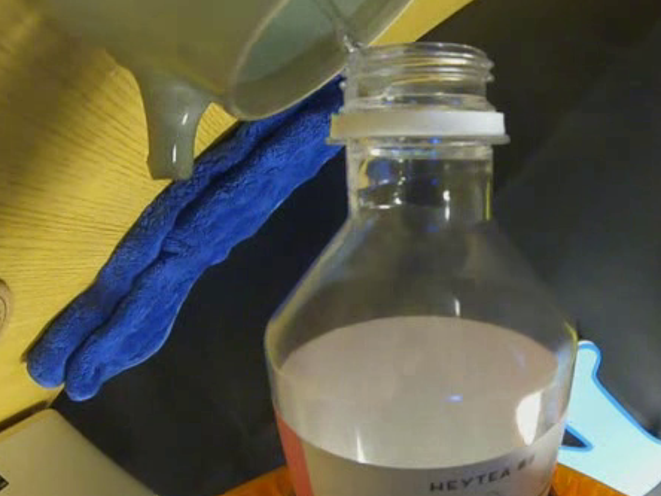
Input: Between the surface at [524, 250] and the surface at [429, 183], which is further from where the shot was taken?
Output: surface at [524, 250]
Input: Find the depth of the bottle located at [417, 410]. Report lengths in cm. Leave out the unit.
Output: 6.6
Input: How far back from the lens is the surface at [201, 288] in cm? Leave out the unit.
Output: 44.8
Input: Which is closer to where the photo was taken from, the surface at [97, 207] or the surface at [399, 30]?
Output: surface at [97, 207]
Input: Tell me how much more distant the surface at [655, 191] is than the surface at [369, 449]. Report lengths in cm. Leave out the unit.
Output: 36.4
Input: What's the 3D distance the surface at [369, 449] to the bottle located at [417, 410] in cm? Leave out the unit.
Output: 1.1
